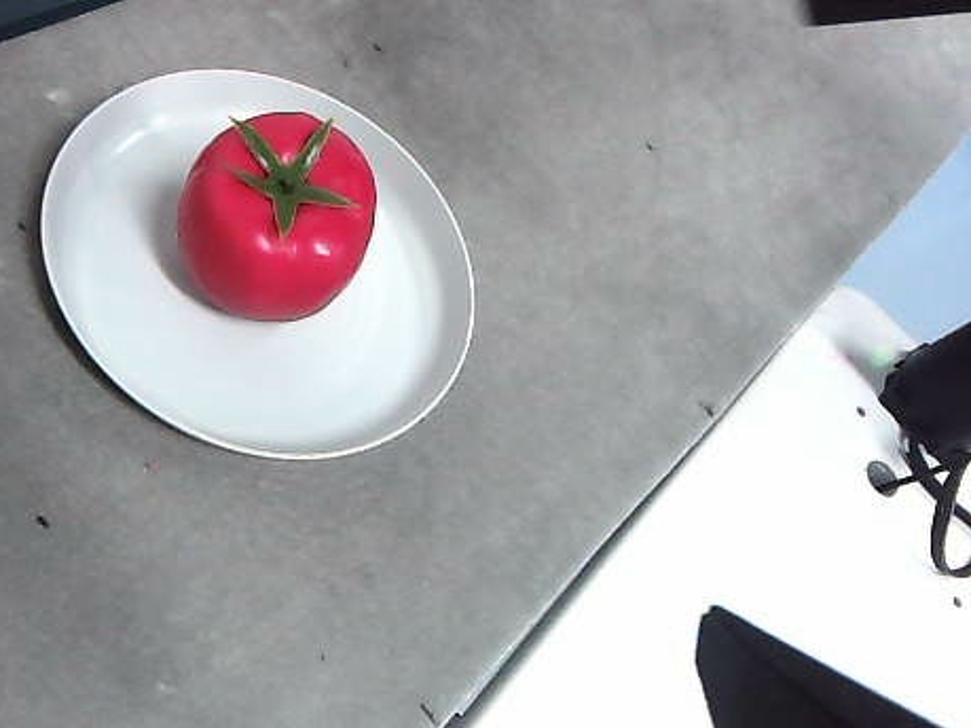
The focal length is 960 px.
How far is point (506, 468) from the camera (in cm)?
42.5
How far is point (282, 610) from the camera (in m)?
0.361
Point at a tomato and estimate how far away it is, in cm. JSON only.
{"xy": [280, 193], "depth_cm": 36.0}
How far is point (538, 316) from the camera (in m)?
0.468
